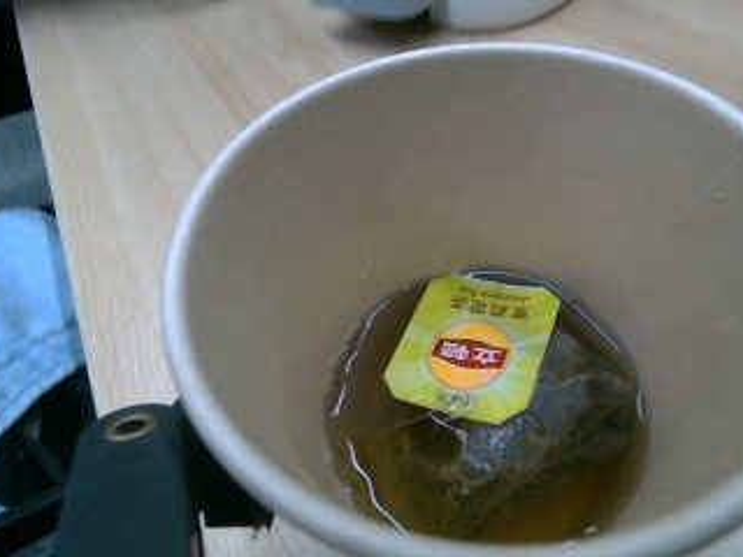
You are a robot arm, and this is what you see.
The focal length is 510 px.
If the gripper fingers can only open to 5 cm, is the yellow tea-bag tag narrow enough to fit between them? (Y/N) Y
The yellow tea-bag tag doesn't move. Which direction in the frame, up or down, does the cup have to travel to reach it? down
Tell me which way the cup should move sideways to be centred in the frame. left
